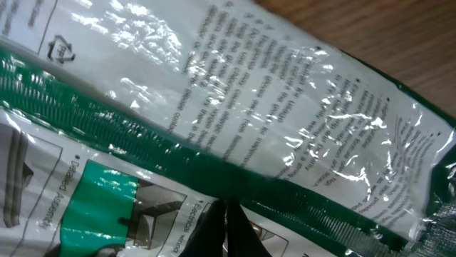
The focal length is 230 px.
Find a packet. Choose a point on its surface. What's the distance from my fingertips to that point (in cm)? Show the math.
Where the fingertips would meet: at (225, 213), depth ≈ 9.5 cm
Packet: at (266, 100), depth ≈ 8.4 cm
Ahead = object depth - fingertip depth = 8.4 - 9.5 = -1.1 cm
Right of the fingertips ≈ 1.5 cm
Down from the fingertips ≈ -4.5 cm
Distance = √(ahead² + right² + down²) = √((-1.1)² + 1.5² + (-4.5)²) = 4.9 cm
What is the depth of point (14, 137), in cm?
8.2
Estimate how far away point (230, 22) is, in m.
0.08
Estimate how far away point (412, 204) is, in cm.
10.1
